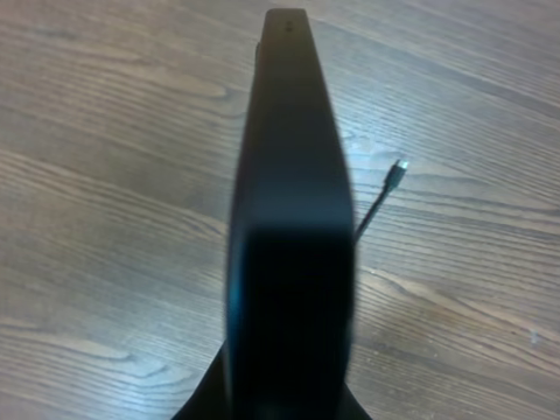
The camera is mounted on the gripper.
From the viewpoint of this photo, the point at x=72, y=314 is 37.0 centimetres away.
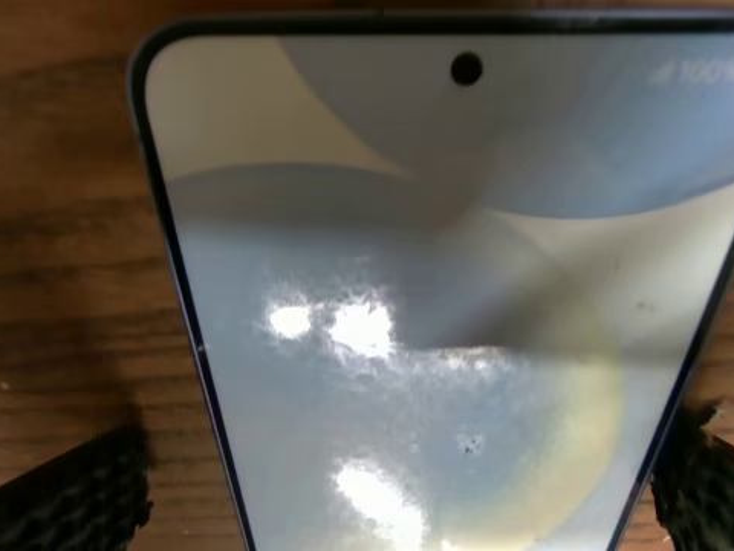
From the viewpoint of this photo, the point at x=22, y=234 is 7.3 centimetres away.
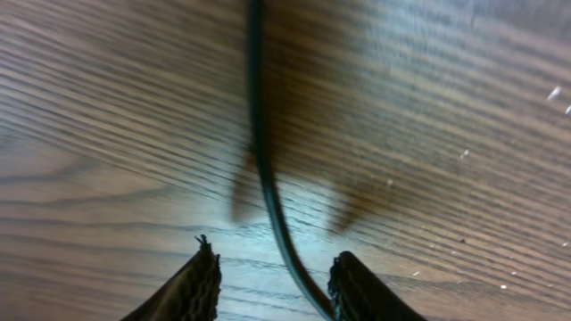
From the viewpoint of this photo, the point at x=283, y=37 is 8.3 centimetres away.
